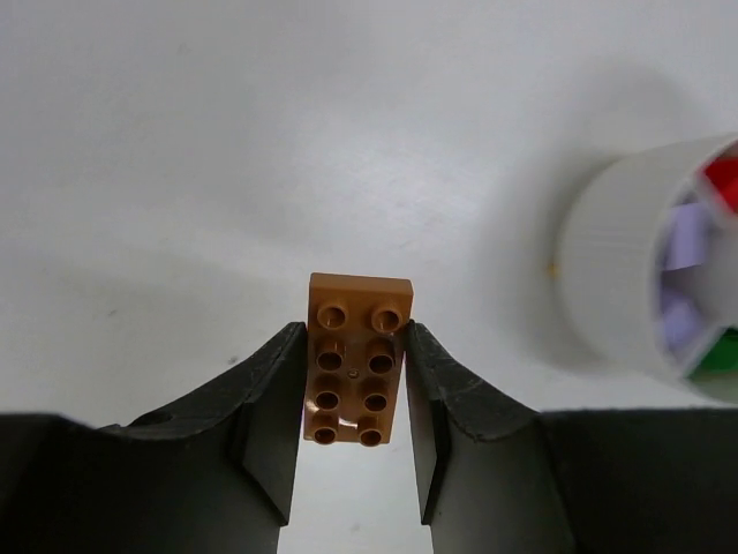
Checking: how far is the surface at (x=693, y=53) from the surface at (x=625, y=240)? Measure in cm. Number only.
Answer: 17.4
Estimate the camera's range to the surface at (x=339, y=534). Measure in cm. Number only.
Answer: 29.9
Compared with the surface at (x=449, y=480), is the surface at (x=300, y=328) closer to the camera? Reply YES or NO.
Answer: NO
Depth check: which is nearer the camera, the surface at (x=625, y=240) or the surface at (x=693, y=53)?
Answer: surface at (x=625, y=240)
